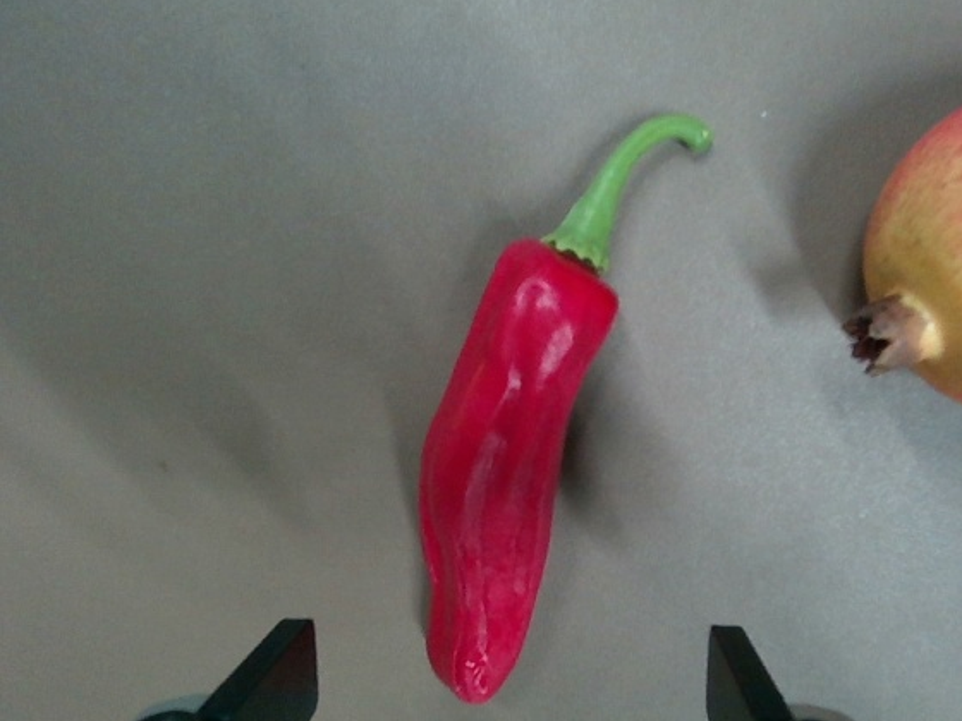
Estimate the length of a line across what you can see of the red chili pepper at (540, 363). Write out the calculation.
Real size ≈ 15.1 cm
Opposite edges: (430, 660), (622, 143)
Size in pixels = √((622 − 430)² + (660 − 143)²) = 552 px
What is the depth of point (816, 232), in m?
0.178
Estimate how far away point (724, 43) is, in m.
0.168
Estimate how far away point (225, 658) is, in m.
0.218
